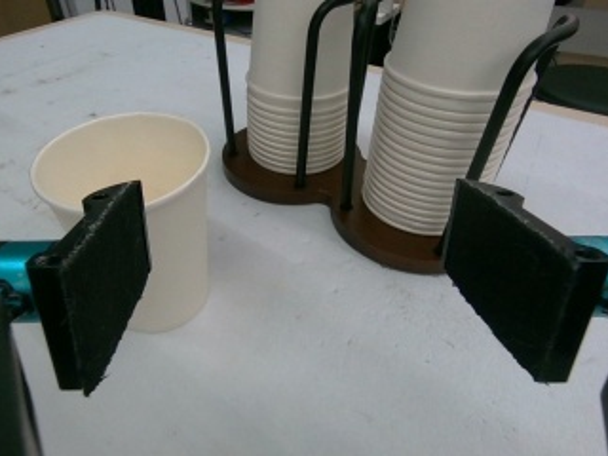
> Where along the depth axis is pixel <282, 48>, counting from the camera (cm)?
24.7 cm.
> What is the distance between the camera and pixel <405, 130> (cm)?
22.1 cm.
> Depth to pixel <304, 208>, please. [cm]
28.8 cm.
